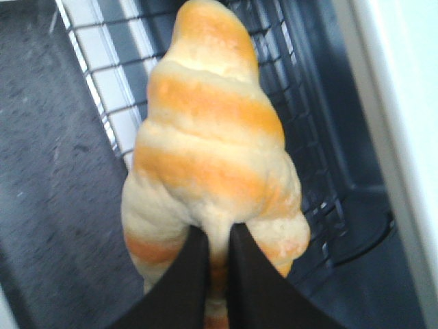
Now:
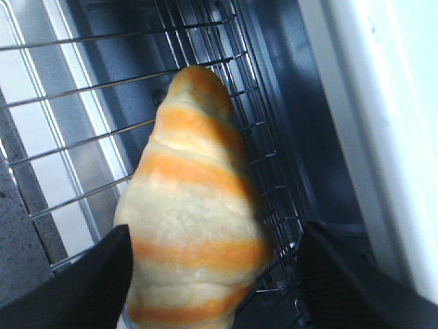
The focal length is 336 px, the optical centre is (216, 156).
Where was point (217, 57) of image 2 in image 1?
[255, 28]
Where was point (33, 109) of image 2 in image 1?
[111, 74]
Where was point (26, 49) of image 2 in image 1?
[105, 26]
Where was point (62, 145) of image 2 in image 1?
[133, 104]
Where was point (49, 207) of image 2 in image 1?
[126, 152]
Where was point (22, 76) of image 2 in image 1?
[102, 48]
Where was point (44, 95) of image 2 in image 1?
[118, 63]
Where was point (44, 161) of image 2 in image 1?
[121, 116]
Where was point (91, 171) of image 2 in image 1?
hidden
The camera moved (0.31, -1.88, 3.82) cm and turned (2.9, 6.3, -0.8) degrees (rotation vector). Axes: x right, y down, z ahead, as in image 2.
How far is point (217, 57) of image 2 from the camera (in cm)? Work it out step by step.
Same point in image 1: (255, 28)
Lens distortion: small
Without the rotation = (255, 28) rotated by (-2.9, -6.3, 0.8) degrees = (219, 48)
Parallax in y = 48 − 57 = -9 px, too small to triangulate
Estimated depth ≈ 30.3 cm
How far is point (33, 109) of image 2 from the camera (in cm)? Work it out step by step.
Same point in image 1: (111, 74)
Lens distortion: small
Without the rotation = (111, 74) rotated by (-2.9, -6.3, 0.8) degrees = (71, 87)
Parallax in x = 71 − 33 = 38 px
Pixels from centre = 71 − 216 = -145 px
Depth = (focal length × move right − pixels from centre × move ahead) ÷ parallax = (336 × 0.31 − (-145) × 3.82) ÷ 38 = (104.16 − (-553.9)) ÷ 38 = 658.06 ÷ 38 = 17.3 cm
